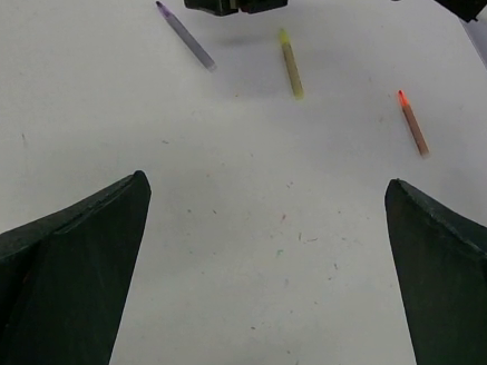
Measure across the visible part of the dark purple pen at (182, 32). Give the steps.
True span ≈ 10.6 cm
Edges: (156, 1), (214, 69)
Span in the image = √((214 - 156)² + (69 - 1)²) = 89 px
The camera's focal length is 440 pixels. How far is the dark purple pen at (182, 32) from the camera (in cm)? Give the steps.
Distance from the camera = focal length · true span / span in the image = 440 · 10.6 / 89 = 52.4 cm
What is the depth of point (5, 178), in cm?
36.9
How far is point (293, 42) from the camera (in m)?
0.592
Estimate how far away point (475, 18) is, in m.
0.267
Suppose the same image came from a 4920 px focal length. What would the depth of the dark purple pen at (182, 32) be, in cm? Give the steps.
Distance from the camera = focal length · true span / span in the image = 4920 · 10.6 / 89 = 586.0 cm
